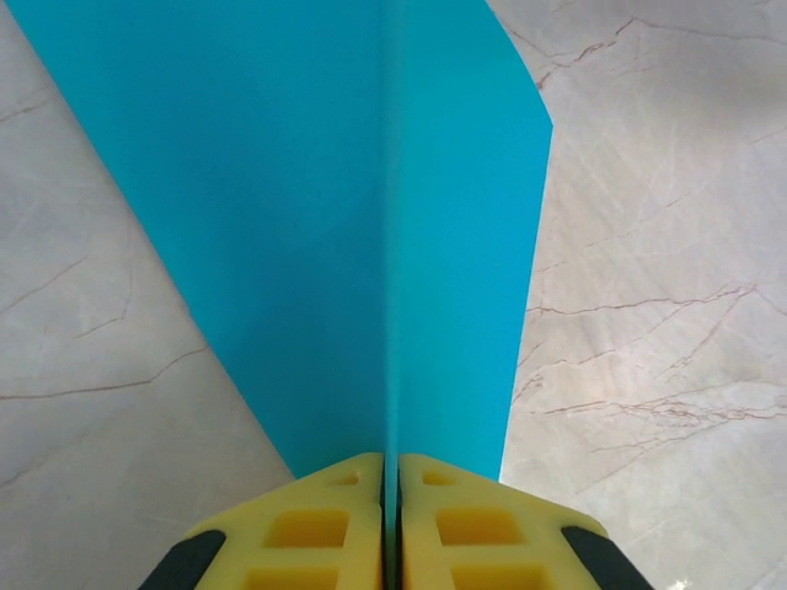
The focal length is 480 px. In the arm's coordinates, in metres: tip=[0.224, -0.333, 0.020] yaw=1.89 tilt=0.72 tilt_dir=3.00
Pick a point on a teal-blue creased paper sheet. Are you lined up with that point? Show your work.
Teal-blue creased paper sheet: at (326, 165)
Spot straight below the gripper: (383, 475)
Gap right in the image ≈ -0.014 m
Gap up in the image ≈ 0.063 m
Image right, in the arm's axes = (cos(yaw), sin(yaw)) = (cos(1.89), sin(1.89)) = (-0.314, 0.949)
Image up, in the arm's axes = (-sin(yaw), cos(yaw)) = (-0.949, -0.314)
Move = gap right × image right + gap up × image up = -0.014 × (-0.314, 0.949) + 0.063 × (-0.949, -0.314) = (-0.055, -0.033) m
Goal = tip + move = (0.224, -0.333) + (-0.055, -0.033) = (0.169, -0.366) m
Distance to move = √((-0.055)² + (-0.033)²) = 0.064 m
Lined up (within 0.02 m)? 0.064 ≥ 0.02, so no
